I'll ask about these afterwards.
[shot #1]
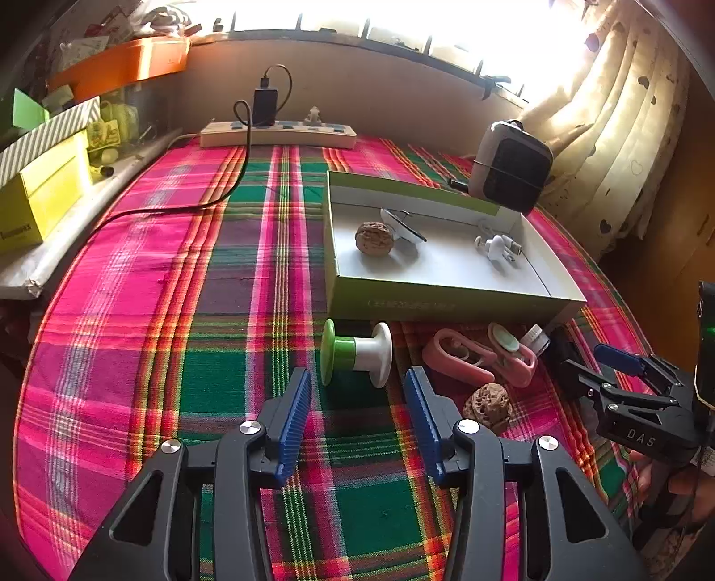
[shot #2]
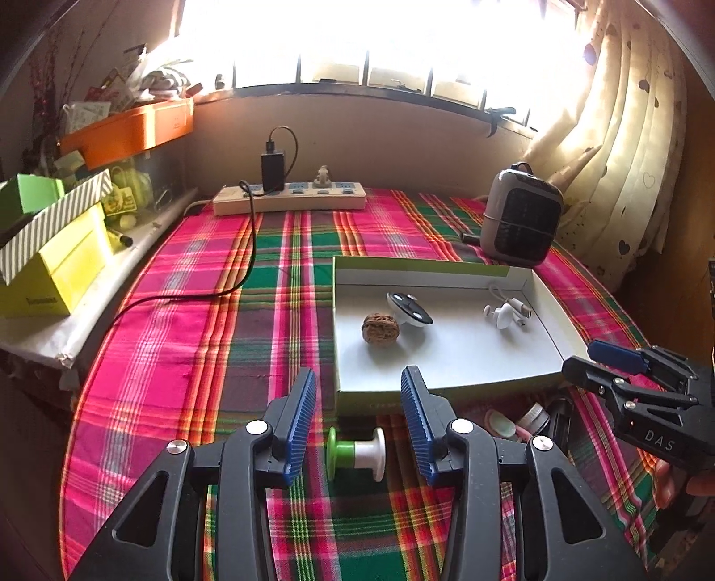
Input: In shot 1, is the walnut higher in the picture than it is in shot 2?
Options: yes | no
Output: yes
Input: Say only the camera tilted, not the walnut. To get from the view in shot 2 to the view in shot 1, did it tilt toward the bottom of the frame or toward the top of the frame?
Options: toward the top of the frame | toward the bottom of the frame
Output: toward the bottom of the frame
